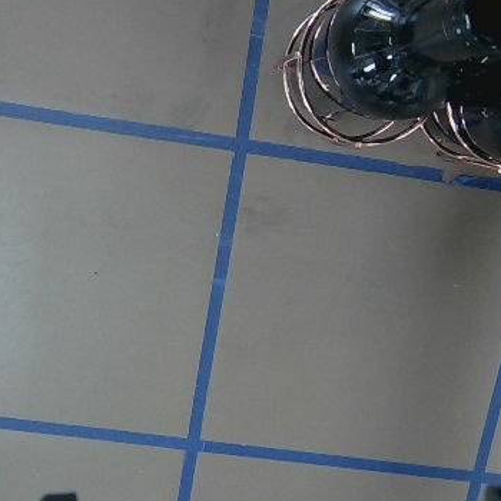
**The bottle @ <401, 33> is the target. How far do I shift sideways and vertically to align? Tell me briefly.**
65 mm right and 142 mm up, roughly.

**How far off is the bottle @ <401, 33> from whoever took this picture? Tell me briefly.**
Close to 297 mm.

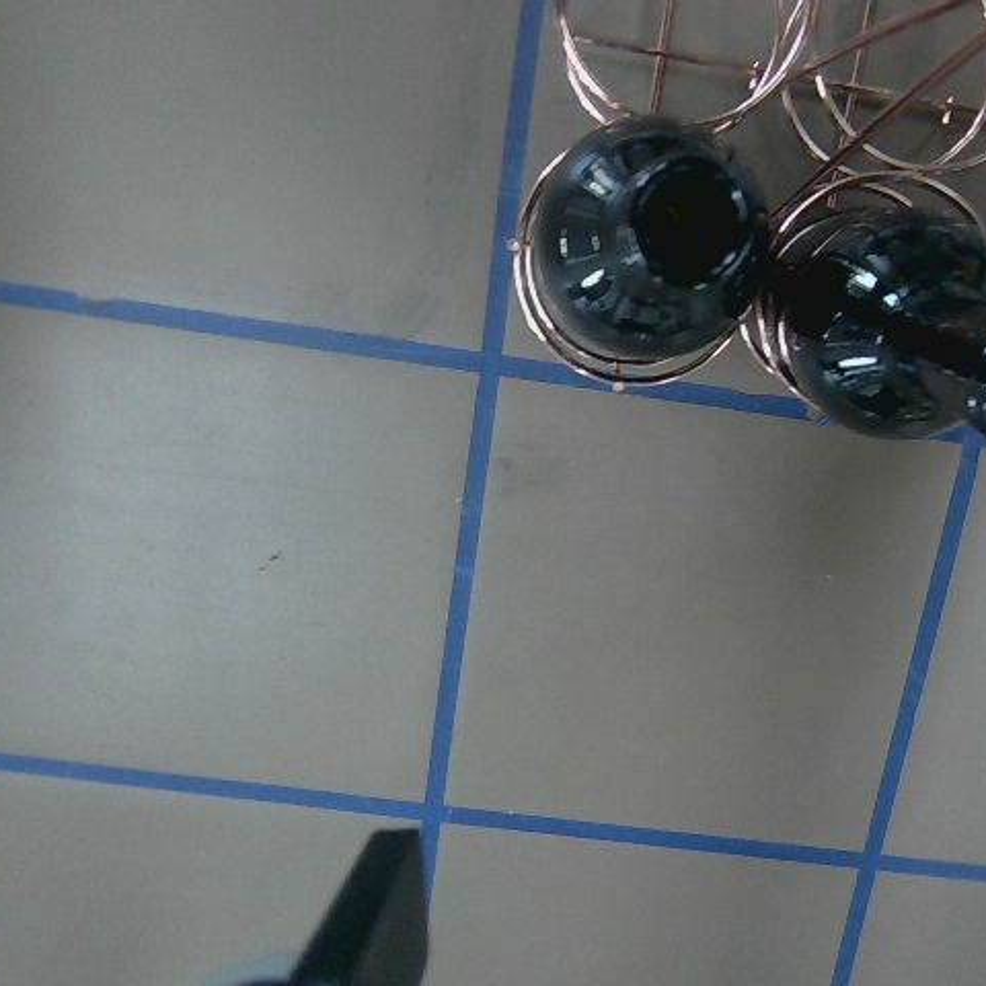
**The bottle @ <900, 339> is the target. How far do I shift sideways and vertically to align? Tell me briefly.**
60 mm right and 88 mm up, roughly.

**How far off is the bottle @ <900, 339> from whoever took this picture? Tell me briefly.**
Close to 262 mm.

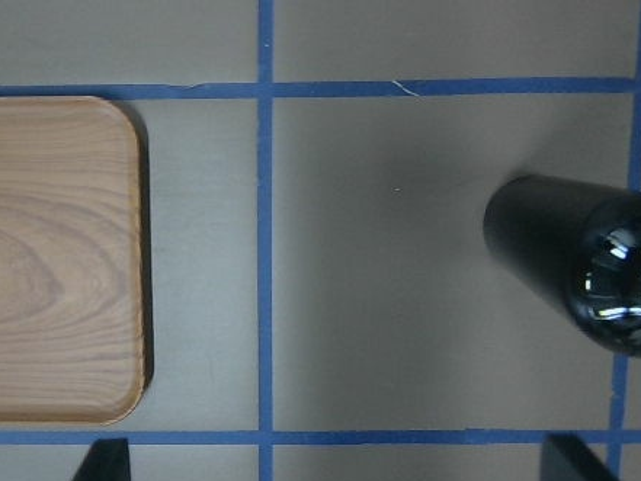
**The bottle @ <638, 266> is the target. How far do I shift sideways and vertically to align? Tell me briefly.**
137 mm right and 21 mm up, roughly.

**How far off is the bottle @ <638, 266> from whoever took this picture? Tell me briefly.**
Close to 280 mm.

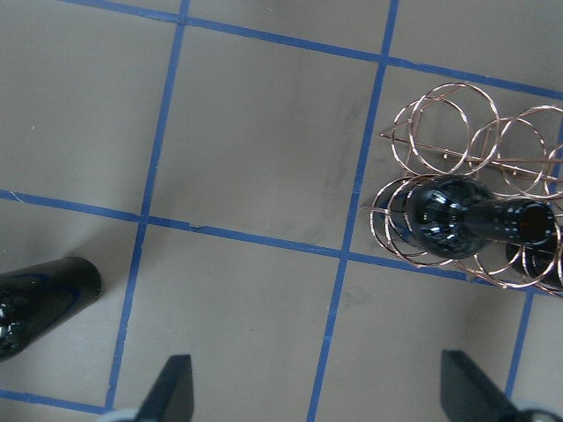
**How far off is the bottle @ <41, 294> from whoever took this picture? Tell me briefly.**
Close to 366 mm.

